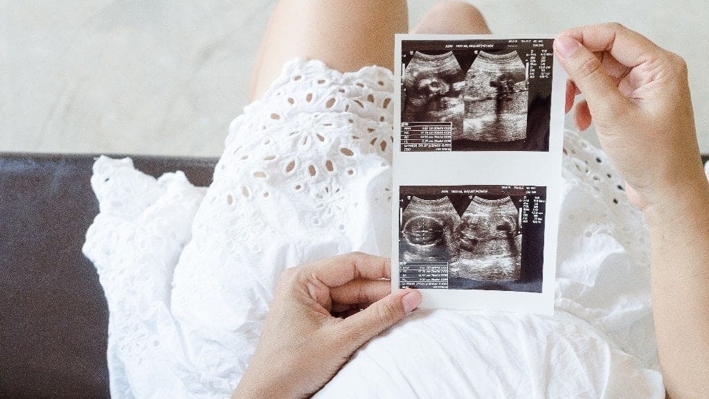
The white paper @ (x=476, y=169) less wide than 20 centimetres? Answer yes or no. yes
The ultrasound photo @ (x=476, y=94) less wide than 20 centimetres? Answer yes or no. yes
